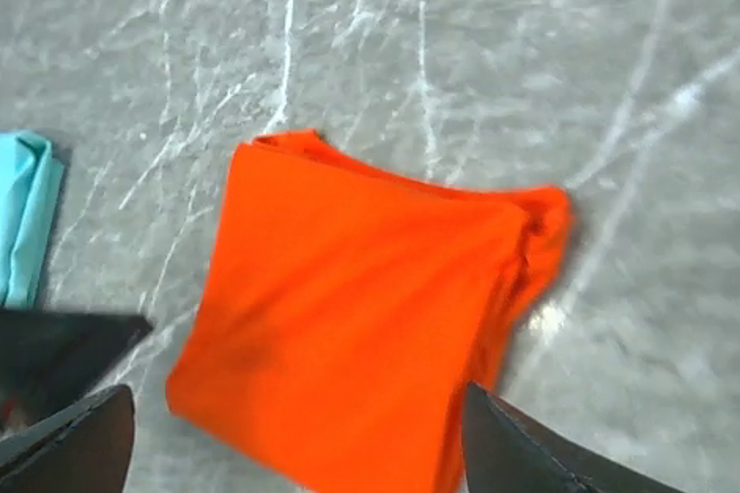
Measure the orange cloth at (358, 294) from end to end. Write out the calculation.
True span ≈ 19.9 cm
Endpoints: (279, 471), (410, 180)
Span in the image = sqrt((410 - 279)^2 + (471 - 180)^2) = 319 px
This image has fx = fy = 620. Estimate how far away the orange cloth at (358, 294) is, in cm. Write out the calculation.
Distance = focal length * true span / span in the image = 620 * 19.9 / 319 = 38.7 cm
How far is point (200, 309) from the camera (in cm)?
45.2
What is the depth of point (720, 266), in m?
0.31
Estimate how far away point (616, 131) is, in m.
0.34
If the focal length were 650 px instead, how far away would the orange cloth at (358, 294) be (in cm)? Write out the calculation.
Distance = focal length * true span / span in the image = 650 * 19.9 / 319 = 40.5 cm
